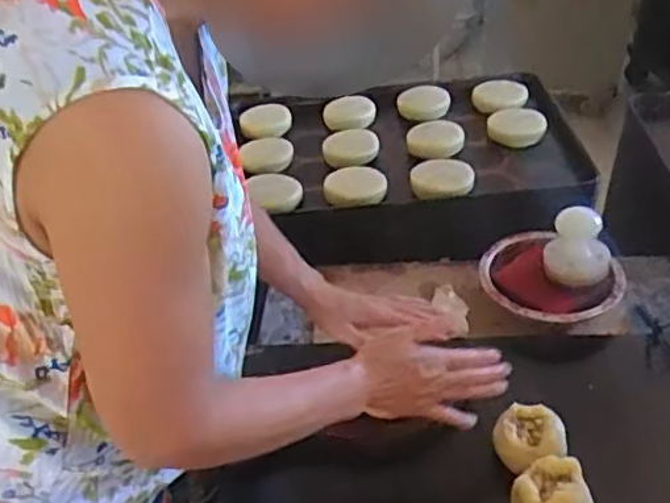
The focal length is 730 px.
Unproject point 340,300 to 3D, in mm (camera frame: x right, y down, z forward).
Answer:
(6, 59, 877)

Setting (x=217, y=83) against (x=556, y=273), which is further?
(x=556, y=273)

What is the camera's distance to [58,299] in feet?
1.89

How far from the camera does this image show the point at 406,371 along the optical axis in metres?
0.74

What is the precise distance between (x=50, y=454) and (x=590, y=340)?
27.50 inches

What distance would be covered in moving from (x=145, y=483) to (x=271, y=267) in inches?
11.63

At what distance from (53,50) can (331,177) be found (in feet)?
2.48

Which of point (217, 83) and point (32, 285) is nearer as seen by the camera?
point (32, 285)

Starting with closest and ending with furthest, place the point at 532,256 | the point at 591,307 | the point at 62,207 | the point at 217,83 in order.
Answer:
the point at 62,207
the point at 217,83
the point at 591,307
the point at 532,256

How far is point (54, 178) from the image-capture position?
1.619 feet

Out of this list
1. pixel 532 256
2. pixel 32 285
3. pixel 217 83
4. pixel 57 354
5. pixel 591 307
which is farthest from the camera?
pixel 532 256

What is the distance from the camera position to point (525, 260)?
3.495ft

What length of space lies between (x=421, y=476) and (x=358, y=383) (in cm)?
22.1

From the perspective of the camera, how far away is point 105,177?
0.49m

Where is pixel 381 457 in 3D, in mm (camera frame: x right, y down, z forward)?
(55, 245, 872)

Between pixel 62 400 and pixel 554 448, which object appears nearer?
pixel 62 400

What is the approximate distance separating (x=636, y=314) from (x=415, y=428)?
39.8cm

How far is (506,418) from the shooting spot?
832 millimetres

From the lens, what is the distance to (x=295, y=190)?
119.0 cm

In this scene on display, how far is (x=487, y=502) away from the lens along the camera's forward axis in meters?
0.87

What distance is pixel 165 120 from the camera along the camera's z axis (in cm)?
47.4

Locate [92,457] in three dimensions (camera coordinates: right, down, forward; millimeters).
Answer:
(-233, 198, 697)

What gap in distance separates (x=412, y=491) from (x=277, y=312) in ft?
1.12
